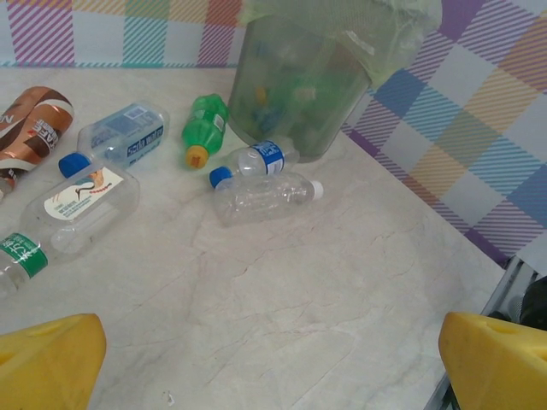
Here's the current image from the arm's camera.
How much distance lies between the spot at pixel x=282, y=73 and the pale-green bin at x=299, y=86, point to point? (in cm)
3.2

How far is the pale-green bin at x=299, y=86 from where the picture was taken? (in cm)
49.6

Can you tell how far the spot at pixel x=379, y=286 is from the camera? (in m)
0.464

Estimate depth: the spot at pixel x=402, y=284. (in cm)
48.3

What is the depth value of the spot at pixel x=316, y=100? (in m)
0.509

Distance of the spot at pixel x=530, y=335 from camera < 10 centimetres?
yes

